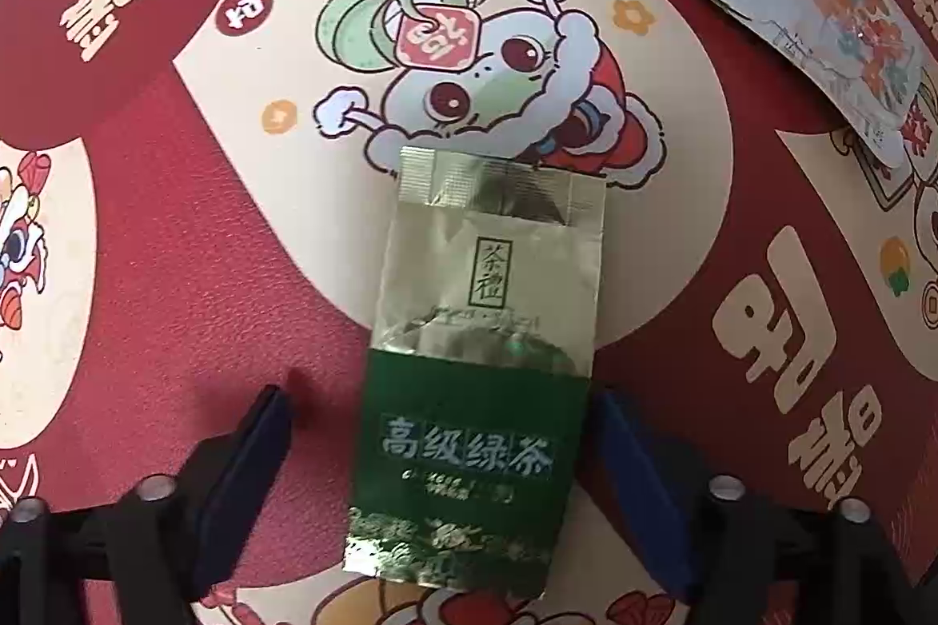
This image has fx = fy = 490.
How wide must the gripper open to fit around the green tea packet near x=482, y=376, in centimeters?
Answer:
It's about 5.5 centimeters across.
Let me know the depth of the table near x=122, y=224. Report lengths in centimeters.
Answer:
The camera is 13.3 centimeters from the table near x=122, y=224.
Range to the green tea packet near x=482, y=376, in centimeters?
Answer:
Estimated at 11.4 centimeters.
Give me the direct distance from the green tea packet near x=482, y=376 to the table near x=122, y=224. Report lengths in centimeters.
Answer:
About 11.9 centimeters apart.
